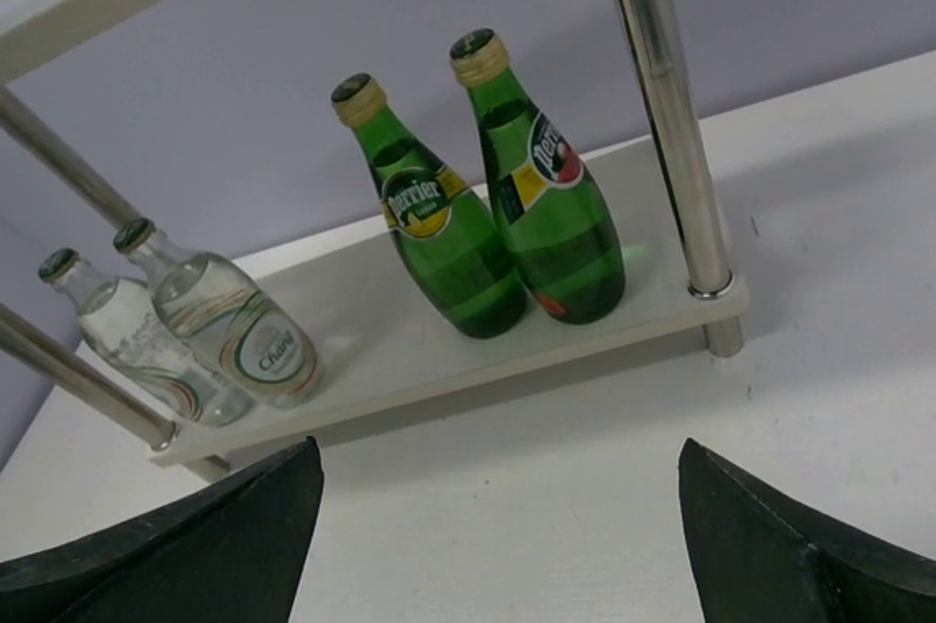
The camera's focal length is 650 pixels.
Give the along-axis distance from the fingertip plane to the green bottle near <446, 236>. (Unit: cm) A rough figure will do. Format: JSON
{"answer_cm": 24}

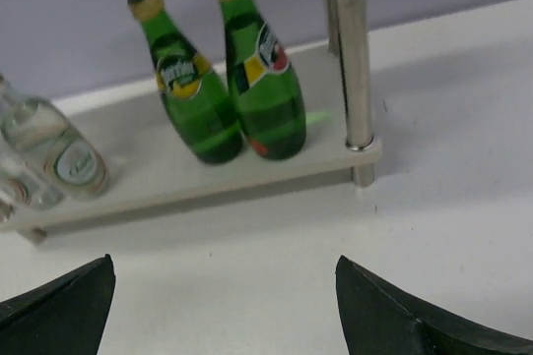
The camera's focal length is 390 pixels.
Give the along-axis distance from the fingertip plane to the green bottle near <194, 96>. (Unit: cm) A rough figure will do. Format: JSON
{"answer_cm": 24}

